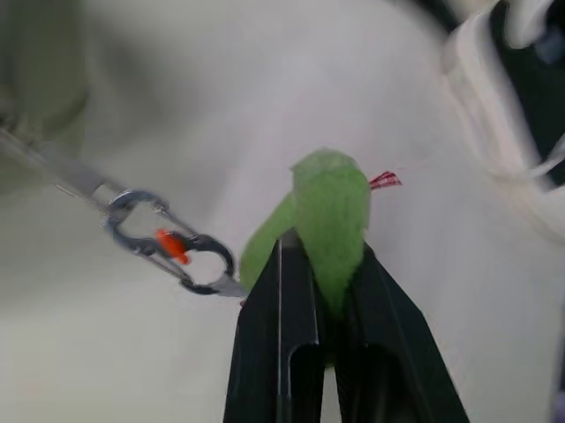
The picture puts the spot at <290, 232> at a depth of 7.9 cm.
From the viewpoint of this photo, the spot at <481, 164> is 37.7 cm away.
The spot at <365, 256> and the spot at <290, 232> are 1.7 cm apart.
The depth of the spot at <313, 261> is 7.0 cm.
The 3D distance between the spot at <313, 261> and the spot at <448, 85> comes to 37.8 cm.
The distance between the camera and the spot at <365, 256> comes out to 7.1 cm.
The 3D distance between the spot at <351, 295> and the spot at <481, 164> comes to 38.1 cm.
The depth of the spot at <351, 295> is 6.5 cm.
